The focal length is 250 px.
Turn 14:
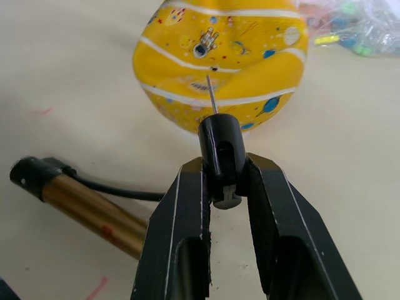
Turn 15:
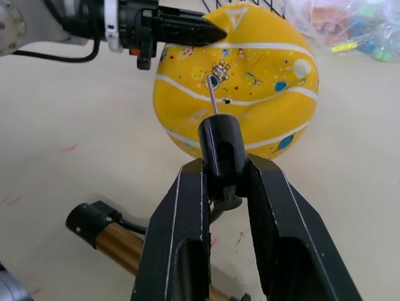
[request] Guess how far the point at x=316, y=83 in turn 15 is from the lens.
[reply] 20.7cm
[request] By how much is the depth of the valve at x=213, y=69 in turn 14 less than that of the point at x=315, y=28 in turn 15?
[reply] 20.1cm
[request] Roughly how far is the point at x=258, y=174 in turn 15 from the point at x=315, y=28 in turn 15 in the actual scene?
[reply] 47.9cm
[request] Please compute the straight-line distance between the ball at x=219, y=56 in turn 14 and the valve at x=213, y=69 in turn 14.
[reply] 1.8cm
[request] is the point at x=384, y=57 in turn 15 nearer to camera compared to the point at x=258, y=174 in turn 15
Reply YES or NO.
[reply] NO
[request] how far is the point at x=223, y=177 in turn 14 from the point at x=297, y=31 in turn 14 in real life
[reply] 18.0cm
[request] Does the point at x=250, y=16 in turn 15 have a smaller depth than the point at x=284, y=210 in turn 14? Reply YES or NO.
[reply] NO
